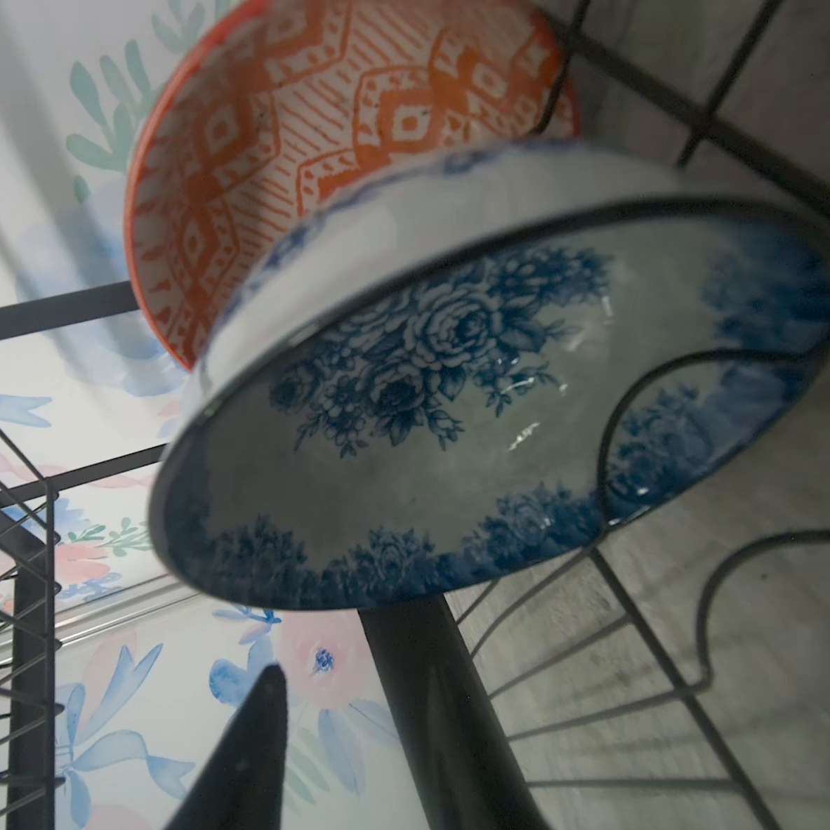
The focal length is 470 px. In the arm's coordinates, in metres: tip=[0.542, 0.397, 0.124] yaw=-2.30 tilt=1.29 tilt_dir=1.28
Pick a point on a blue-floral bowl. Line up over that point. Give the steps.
Blue-floral bowl: pixel (315, 451)
Going straight down, the gripper lands at: (734, 545)
Error right in the picture ≈ -0.055 m
Error up in the picture ≈ 0.000 m
Picture right, in the arm's axes = (cos(yaw), sin(yaw)) = (cos(-2.30), sin(-2.30)) = (-0.666, -0.746)
Picture up, in the arm's axes = (-sin(yaw), cos(yaw)) = (0.746, -0.666)
Move = error right · picture right + error up · picture up = -0.055 · (-0.666, -0.746) + 0.000 · (0.746, -0.666) = (0.037, 0.041) m
New position = tip + move = (0.542, 0.397) + (0.037, 0.041) = (0.579, 0.438) m
Distance to move = √(0.037² + 0.041²) = 0.055 m
Lined up before the move (within 0.02 m)? 0.055 ≥ 0.02, so no
